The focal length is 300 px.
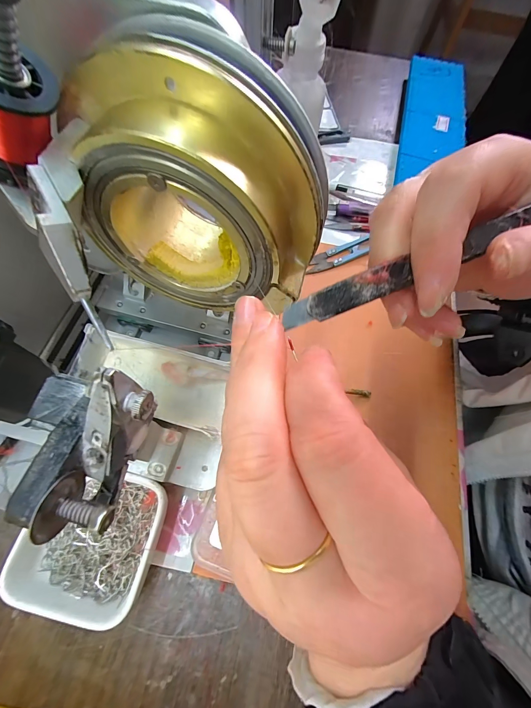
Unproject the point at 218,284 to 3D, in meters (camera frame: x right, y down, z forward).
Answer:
(-0.025, -0.037, 0.157)

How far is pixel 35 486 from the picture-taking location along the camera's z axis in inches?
4.06

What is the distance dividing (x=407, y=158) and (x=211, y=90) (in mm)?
367

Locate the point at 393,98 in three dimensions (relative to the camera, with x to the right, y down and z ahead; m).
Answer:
(0.202, -0.404, 0.468)

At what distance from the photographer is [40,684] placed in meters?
0.181

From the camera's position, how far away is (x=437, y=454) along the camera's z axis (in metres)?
0.245

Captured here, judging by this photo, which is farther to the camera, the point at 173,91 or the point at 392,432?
the point at 392,432

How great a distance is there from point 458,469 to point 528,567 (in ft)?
0.243

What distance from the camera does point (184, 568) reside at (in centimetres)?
20.8

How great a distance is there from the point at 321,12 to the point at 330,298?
0.309 meters

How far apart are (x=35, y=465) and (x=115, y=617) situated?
13.2 cm

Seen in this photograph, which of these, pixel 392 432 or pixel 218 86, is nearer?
pixel 218 86

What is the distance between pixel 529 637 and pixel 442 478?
9.8 centimetres

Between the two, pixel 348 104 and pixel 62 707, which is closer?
pixel 62 707

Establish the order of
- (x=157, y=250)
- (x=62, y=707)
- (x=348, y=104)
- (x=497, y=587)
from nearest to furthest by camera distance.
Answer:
(x=157, y=250) < (x=62, y=707) < (x=497, y=587) < (x=348, y=104)

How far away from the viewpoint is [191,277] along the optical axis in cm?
15.9

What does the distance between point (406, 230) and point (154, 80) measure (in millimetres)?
104

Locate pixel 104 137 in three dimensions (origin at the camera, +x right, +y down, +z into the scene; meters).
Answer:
(-0.053, -0.071, 0.096)

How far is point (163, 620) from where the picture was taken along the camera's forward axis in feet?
0.644

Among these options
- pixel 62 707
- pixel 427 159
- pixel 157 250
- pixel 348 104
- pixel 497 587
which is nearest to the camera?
pixel 157 250

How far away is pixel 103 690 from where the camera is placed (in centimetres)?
18.1

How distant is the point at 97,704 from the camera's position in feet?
0.588

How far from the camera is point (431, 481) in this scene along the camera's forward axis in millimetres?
235
